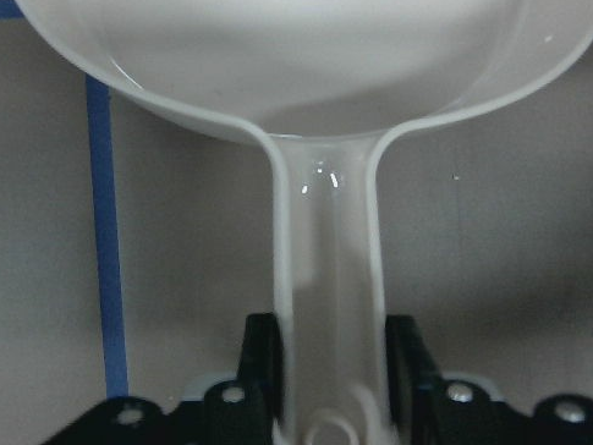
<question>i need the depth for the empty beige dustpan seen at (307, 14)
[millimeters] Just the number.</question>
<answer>238</answer>
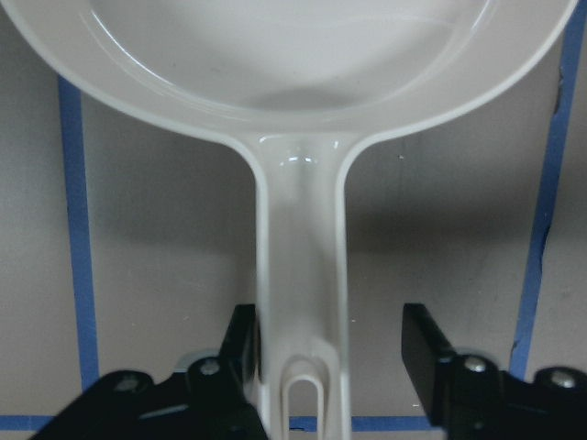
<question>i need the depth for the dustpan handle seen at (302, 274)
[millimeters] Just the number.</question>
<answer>158</answer>
